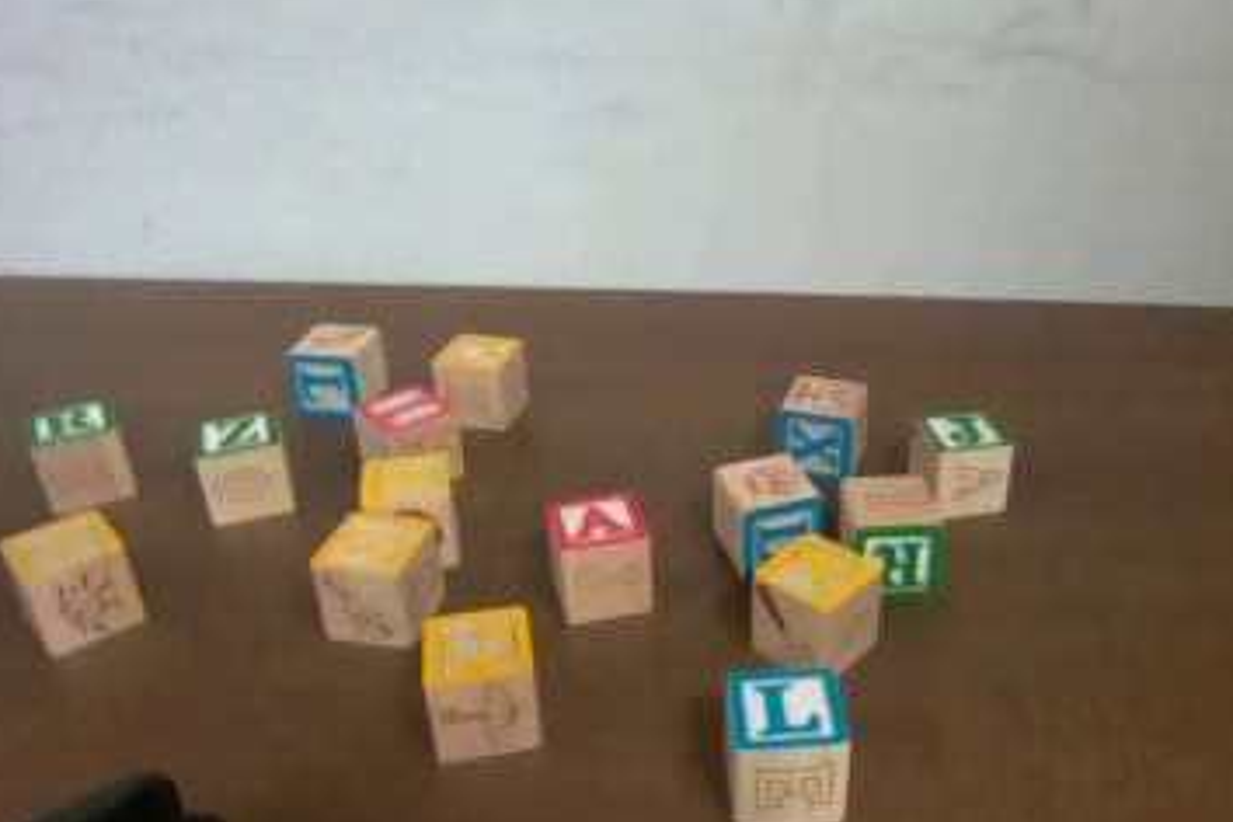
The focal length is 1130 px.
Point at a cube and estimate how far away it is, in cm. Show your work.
Pixel: (781, 705)
Edges: (729, 750), (848, 750)
Apparent size = 848 - 729 = 119 px
Physical size ≈ 3.1 cm
Depth = focal length · physical size / apparent size = 1130 · 3.1 / 119 = 29.4 cm
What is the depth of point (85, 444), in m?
0.42
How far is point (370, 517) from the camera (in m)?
0.38
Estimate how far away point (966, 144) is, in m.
0.59
